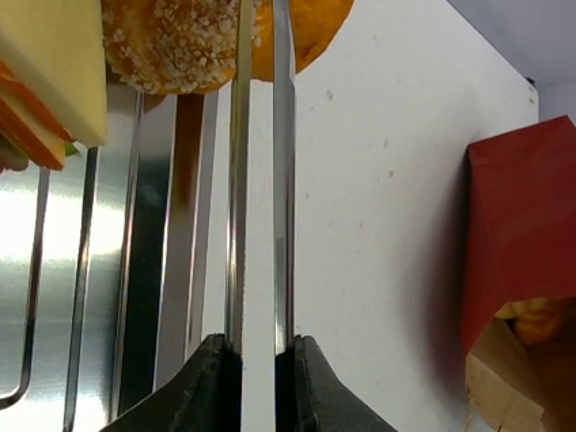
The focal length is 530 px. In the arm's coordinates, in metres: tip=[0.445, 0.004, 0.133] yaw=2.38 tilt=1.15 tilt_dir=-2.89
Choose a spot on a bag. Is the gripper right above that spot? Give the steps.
Bag: pixel (561, 235)
Going straight down, the gripper lands at: (56, 315)
Error right in the picture ≈ 0.386 m
Error up in the picture ≈ 0.053 m
Picture right, in the arm's axes = (cos(yaw), sin(yaw)) = (cos(2.38), sin(2.38)) = (-0.724, 0.690)
Picture up, in the arm's axes = (-sin(yaw), cos(yaw)) = (-0.690, -0.724)
Move = error right × picture right + error up × picture up = 0.386 × (-0.724, 0.690) + 0.053 × (-0.690, -0.724) = (-0.316, 0.228) m
Target = tip + move = (0.445, 0.004) + (-0.316, 0.228) = (0.129, 0.232) m
Distance to move = √((-0.316)² + 0.228²) = 0.390 m
Lined up (within 0.02 m)? 0.390 ≥ 0.02, so no
